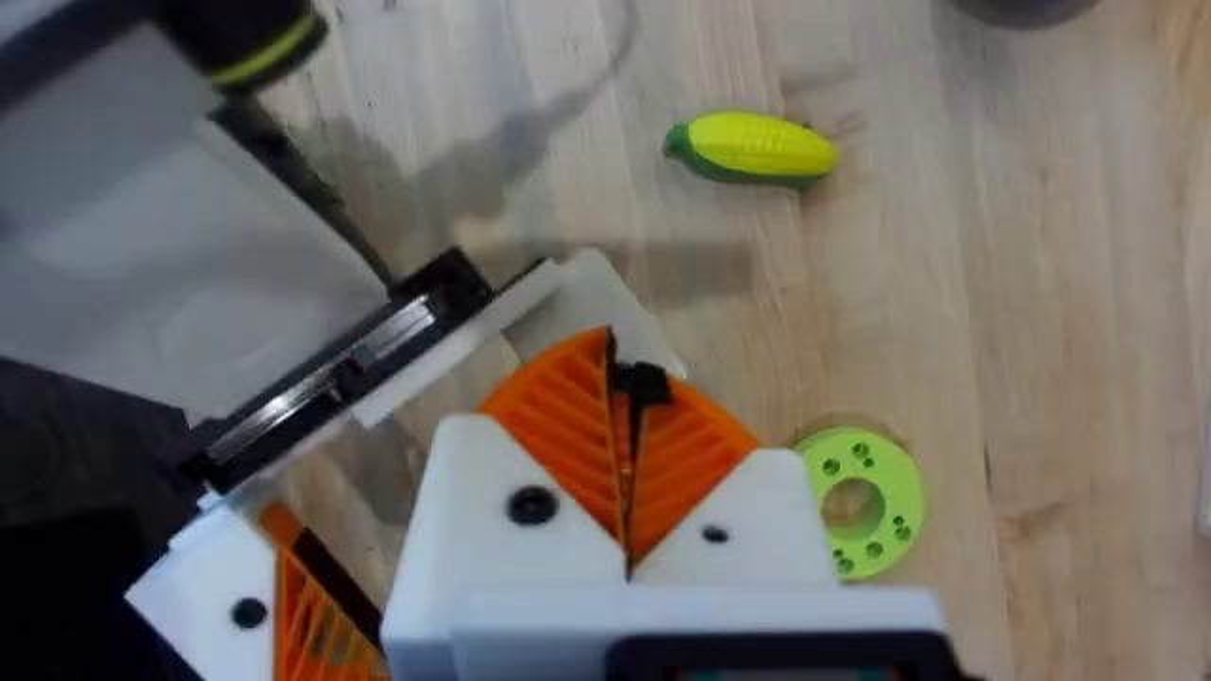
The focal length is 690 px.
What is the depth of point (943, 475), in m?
0.420
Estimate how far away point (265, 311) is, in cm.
16.4
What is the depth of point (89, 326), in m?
0.135
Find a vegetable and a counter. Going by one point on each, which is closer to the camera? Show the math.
Vegetable: pixel (752, 144), depth ≈ 35.7 cm
Counter: pixel (1060, 284), depth ≈ 41.3 cm
Depths: 35.7 < 41.3
Closer to the camera: vegetable
